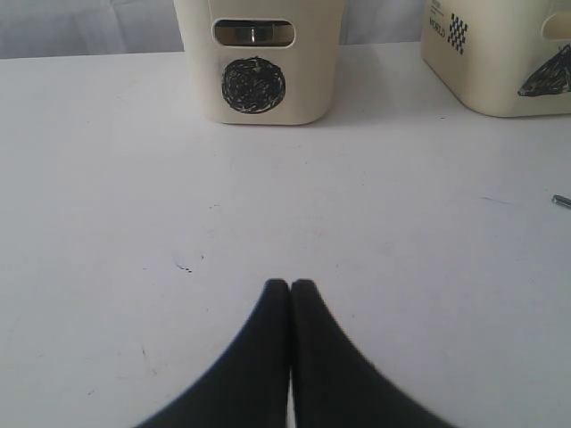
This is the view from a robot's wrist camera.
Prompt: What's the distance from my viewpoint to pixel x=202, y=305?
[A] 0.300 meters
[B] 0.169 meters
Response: A

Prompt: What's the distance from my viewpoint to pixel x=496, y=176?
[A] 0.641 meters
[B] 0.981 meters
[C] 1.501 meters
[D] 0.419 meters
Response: D

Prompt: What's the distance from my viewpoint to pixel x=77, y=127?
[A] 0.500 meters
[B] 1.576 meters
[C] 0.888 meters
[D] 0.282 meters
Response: A

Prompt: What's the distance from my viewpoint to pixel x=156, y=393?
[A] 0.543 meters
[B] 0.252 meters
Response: B

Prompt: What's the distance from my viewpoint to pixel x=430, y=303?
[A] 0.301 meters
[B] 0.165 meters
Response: A

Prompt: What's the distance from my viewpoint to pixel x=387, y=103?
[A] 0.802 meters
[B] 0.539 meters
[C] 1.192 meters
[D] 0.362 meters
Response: B

